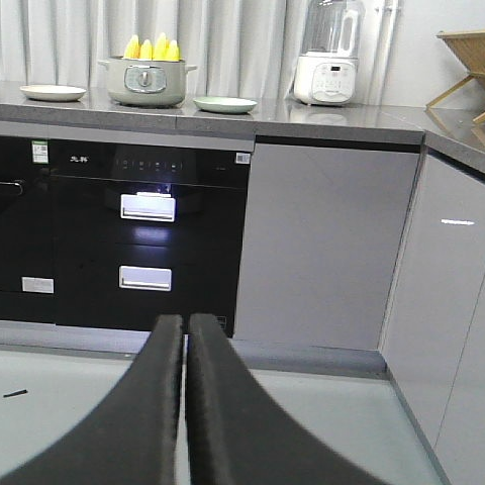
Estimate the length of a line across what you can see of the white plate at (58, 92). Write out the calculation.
Physical size ≈ 17.8 cm
Opposite edges: (23, 92), (84, 92)
Size in the image = 84 - 23 = 61 px
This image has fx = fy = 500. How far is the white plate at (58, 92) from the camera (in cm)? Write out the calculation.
Depth = focal length · physical size / size in the image = 500 · 17.8 / 61 = 145.9 cm
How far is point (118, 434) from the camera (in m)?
0.069
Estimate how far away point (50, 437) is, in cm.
134.4
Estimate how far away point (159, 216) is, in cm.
151.6
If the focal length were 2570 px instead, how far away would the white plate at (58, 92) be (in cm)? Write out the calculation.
Depth = focal length · physical size / size in the image = 2570 · 17.8 / 61 = 749.9 cm
